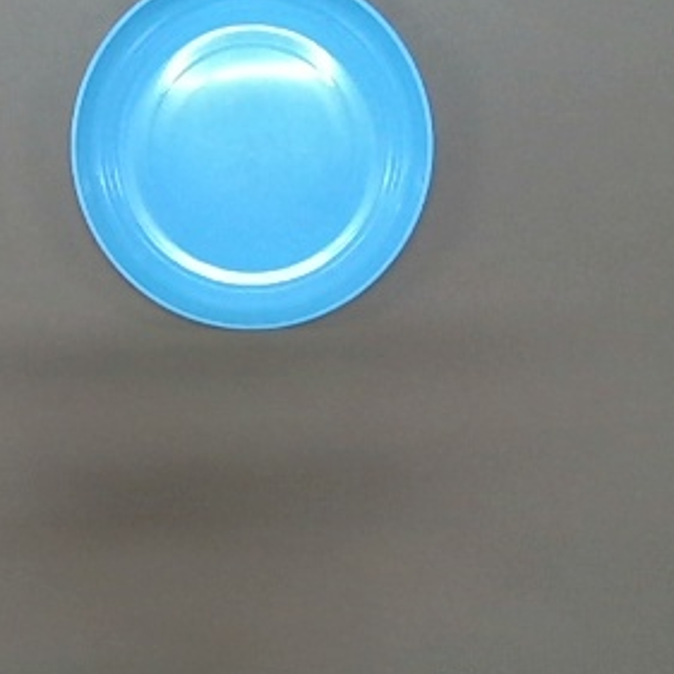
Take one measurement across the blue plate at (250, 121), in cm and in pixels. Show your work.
Actual size ≈ 19.5 cm
Opposite edges: (73, 145), (430, 145)
Apparent size = 430 − 73 = 357 px
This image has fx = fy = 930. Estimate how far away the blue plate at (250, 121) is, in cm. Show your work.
Distance from the camera = focal length × actual size / apparent size = 930 × 19.5 / 357 = 50.8 cm
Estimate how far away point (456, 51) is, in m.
0.517
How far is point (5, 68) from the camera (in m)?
0.522
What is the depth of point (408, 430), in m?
0.567
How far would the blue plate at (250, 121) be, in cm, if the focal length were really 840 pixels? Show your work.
Distance from the camera = focal length × actual size / apparent size = 840 × 19.5 / 357 = 45.9 cm
